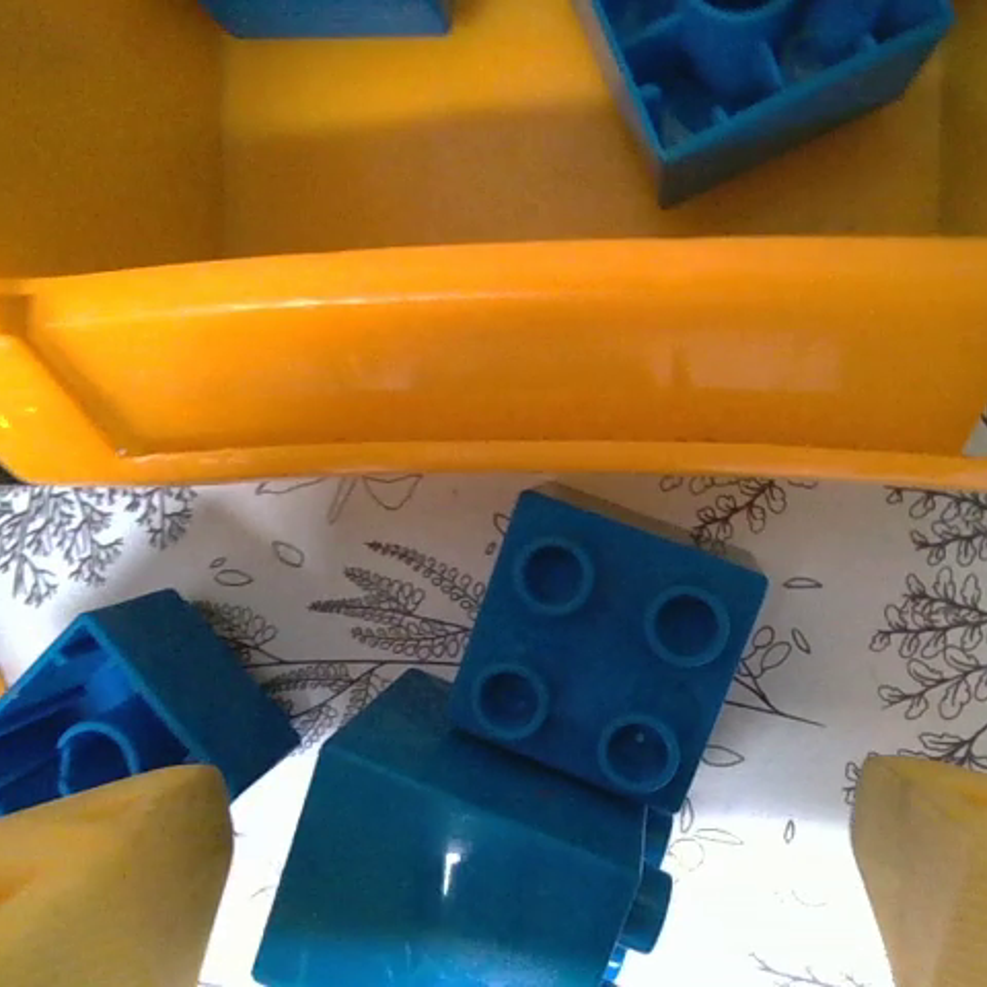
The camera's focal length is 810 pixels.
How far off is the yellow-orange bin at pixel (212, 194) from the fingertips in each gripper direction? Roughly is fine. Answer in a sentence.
Travel 5 centimetres to the left, 6 centimetres up and 5 centimetres forward.

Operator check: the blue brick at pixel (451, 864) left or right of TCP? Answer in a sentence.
The answer is left.

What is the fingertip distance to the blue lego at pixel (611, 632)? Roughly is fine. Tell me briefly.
Looks like 2 centimetres.

